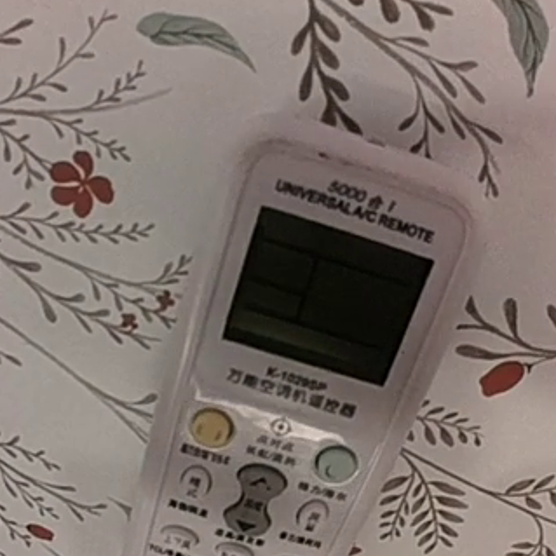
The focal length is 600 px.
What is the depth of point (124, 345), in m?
0.133
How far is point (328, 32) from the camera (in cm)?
10.5
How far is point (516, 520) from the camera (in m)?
0.141
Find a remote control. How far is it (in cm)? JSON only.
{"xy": [319, 307], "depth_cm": 10.3}
